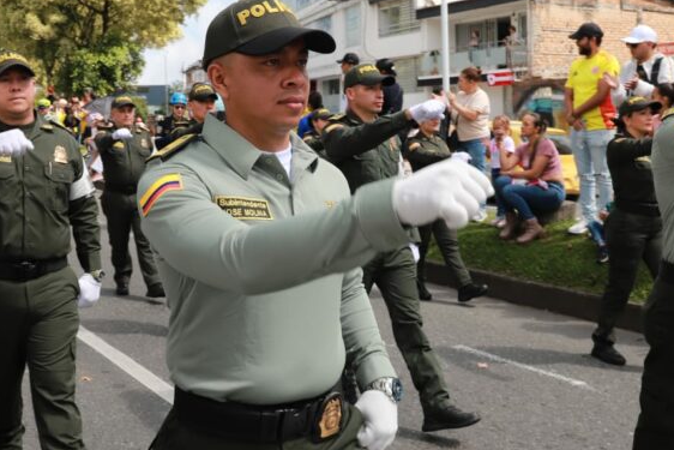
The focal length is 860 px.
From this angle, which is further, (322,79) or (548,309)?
(322,79)

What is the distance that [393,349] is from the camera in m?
6.88

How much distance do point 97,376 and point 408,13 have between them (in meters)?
39.0

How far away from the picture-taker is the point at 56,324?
4.04 m

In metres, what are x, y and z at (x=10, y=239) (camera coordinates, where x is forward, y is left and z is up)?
(4.04, 1.58, -0.07)

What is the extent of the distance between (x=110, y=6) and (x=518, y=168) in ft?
80.5

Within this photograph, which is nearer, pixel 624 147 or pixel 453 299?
pixel 624 147

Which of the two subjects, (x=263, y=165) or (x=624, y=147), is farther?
(x=624, y=147)

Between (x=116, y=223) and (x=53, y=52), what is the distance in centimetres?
2450

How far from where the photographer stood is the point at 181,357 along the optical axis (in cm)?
203

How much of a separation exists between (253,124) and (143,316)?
621 centimetres

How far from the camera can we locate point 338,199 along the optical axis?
2.26 meters

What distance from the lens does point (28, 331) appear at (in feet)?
13.2

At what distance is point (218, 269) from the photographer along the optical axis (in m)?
1.60

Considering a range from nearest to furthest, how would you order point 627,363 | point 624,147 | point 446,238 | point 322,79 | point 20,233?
1. point 20,233
2. point 624,147
3. point 627,363
4. point 446,238
5. point 322,79

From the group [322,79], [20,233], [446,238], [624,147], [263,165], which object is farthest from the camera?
[322,79]

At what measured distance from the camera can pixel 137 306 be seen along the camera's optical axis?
835 cm

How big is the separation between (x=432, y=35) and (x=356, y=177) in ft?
120

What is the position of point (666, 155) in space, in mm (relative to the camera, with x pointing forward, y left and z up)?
(3651, -1352, 292)

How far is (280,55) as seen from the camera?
75.9 inches

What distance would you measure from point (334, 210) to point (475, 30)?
4113 centimetres

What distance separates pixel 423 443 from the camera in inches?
194

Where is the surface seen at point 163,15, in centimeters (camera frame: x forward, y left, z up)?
(3170, 657, 797)
